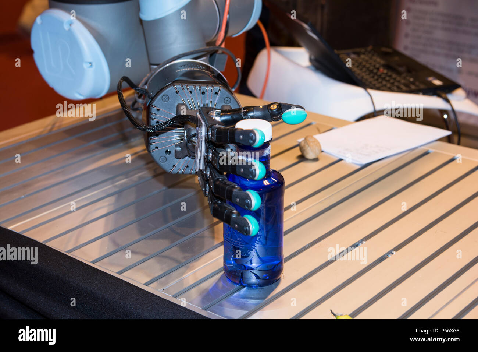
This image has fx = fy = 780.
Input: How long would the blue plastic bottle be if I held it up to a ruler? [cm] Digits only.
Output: 19.6
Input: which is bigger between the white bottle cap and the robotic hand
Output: robotic hand
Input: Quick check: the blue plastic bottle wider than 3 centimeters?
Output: Yes.
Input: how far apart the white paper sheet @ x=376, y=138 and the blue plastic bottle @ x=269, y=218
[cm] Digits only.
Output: 43.4
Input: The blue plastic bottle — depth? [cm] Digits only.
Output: 91.1
